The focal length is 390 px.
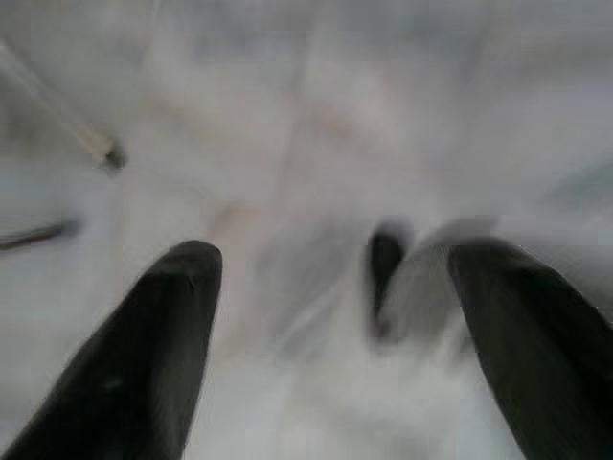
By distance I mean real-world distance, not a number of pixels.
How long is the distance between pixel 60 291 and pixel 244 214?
1.459 feet

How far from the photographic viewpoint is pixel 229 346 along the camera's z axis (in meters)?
0.673

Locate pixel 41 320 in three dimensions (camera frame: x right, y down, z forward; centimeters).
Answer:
(-55.4, 18.3, 80.0)

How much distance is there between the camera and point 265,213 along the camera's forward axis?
67.1cm

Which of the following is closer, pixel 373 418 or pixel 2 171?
pixel 373 418

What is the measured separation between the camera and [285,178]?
67.0 cm

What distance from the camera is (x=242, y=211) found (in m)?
0.674

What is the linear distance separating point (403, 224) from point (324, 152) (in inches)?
7.17

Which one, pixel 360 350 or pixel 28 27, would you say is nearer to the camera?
pixel 360 350

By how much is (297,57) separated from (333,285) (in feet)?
1.318

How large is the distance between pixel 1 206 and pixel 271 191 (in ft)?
1.968

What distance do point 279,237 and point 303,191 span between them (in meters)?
0.089

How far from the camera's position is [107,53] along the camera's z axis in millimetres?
828

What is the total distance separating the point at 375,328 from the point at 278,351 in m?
0.172

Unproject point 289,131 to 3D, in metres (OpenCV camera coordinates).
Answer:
(-0.035, -0.172, 0.673)

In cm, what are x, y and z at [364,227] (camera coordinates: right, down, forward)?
(9.2, -0.6, 66.3)

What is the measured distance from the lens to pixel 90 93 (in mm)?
824

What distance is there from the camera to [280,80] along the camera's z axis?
2.237ft

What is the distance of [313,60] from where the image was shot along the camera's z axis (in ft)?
2.221

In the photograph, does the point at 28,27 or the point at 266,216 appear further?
the point at 28,27

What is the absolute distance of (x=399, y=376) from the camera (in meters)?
0.660
